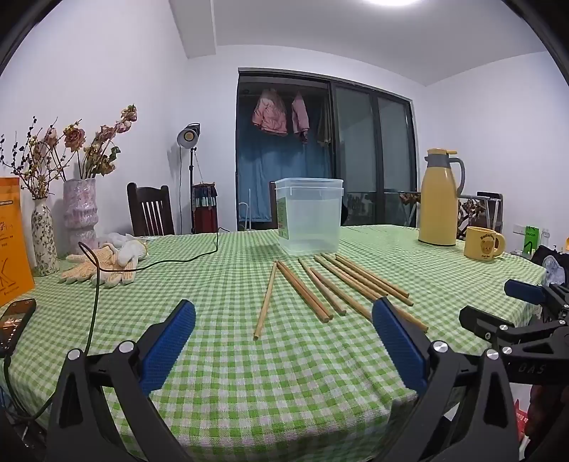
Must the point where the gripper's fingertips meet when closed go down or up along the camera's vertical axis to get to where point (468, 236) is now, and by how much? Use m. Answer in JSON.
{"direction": "up", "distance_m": 0.043}

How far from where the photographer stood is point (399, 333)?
0.256 feet

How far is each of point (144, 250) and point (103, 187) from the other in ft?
1.92

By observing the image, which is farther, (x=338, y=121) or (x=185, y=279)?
(x=338, y=121)

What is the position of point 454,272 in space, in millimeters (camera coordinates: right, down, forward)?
(354, 66, 342)

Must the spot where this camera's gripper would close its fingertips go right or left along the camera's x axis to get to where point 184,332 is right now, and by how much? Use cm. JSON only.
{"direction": "left", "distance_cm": 5.0}

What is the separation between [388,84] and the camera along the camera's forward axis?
2.13 meters

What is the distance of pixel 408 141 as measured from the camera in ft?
8.08

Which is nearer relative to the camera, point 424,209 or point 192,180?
point 424,209

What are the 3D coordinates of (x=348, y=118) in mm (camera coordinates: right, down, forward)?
(810, -1478, 2276)

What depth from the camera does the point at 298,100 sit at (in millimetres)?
2522

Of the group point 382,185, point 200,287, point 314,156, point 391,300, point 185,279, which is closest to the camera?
point 391,300

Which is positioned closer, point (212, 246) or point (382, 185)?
point (212, 246)

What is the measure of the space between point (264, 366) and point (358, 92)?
3011mm

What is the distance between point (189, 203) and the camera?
186.8cm

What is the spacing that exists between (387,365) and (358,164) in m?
2.64

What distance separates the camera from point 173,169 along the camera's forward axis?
173.8 centimetres

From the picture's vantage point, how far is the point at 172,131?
1668 millimetres

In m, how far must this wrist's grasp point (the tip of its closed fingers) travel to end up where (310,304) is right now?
0.15

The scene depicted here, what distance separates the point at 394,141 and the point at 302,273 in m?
2.86

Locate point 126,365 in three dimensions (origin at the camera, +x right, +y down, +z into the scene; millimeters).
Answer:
(-54, 44, 52)

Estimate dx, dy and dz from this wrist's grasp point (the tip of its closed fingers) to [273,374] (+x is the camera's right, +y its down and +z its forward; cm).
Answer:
(-0.7, 7.5, 2.4)

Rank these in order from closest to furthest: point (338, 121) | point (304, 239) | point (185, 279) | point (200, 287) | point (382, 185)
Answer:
1. point (200, 287)
2. point (185, 279)
3. point (304, 239)
4. point (338, 121)
5. point (382, 185)

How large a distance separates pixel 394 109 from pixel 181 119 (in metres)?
2.68

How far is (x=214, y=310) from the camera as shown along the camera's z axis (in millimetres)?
257

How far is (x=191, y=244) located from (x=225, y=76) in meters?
2.16

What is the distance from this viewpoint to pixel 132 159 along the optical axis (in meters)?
0.99
